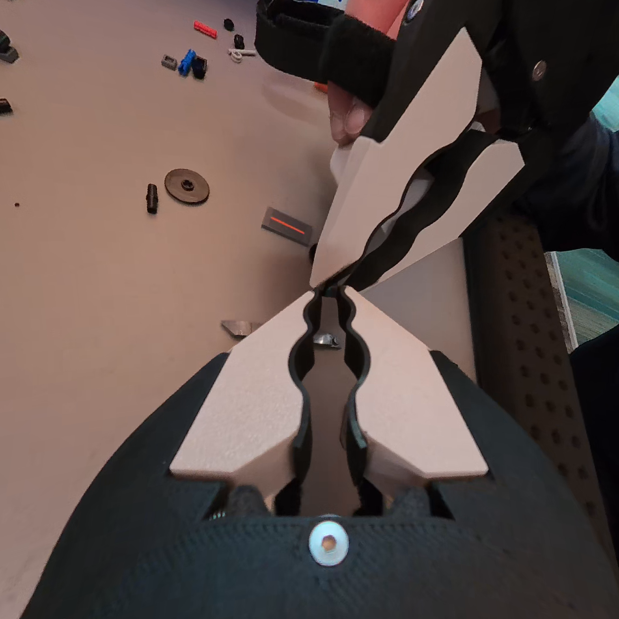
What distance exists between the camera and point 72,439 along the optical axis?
13.1cm

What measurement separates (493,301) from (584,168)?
0.536 ft

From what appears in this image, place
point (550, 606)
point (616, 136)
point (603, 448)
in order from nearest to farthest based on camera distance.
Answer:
point (550, 606)
point (603, 448)
point (616, 136)

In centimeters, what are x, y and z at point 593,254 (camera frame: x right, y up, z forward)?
(209.9, 39.6, 221.1)

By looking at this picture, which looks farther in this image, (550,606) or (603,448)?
(603,448)

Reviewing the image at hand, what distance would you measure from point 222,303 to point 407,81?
12.9cm

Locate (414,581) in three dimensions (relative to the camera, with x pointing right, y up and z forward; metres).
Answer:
(0.015, -0.039, 0.042)

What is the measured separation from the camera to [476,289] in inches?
10.17

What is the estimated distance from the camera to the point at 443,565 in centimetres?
4.4

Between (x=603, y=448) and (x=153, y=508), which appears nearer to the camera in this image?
(x=153, y=508)

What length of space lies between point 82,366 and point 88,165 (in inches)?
4.22

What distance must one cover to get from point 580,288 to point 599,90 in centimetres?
244.7

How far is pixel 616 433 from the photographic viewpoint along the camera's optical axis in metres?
0.247

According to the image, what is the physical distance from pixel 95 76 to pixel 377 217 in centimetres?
19.5

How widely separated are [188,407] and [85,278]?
115 mm

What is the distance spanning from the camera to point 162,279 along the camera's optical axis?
6.71 inches

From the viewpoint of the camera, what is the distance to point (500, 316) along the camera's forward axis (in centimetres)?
23.9

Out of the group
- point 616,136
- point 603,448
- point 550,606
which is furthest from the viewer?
point 616,136

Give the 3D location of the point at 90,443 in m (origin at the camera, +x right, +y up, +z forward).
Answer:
(-0.088, -0.055, 0.133)

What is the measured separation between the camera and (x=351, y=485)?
165 millimetres

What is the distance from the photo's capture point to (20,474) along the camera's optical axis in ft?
0.400

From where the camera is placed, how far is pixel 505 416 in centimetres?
7.0

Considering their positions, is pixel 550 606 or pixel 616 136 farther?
pixel 616 136
